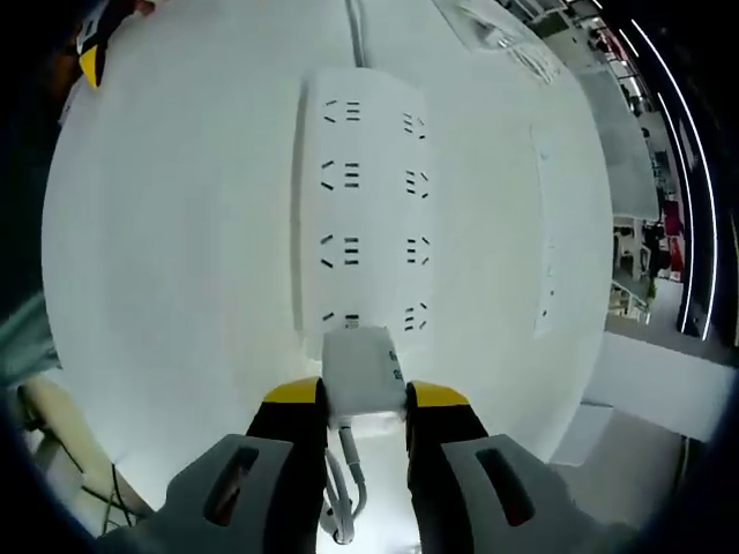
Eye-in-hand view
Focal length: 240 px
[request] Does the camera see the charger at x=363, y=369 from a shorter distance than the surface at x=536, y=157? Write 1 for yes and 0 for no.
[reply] 1
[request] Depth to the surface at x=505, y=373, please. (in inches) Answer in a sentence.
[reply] The surface at x=505, y=373 appears at a camera distance of 10.3 in.
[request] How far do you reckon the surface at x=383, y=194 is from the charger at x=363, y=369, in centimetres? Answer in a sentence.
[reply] The surface at x=383, y=194 and the charger at x=363, y=369 are 9.8 cm apart.
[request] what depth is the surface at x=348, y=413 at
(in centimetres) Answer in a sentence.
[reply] Measured from the camera, the surface at x=348, y=413 is 8.4 cm away.
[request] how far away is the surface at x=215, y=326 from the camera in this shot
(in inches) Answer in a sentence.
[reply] In camera coordinates, the surface at x=215, y=326 has a depth of 5.4 in.
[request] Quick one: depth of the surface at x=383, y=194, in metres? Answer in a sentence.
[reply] The surface at x=383, y=194 has a depth from the camera of 0.139 m.
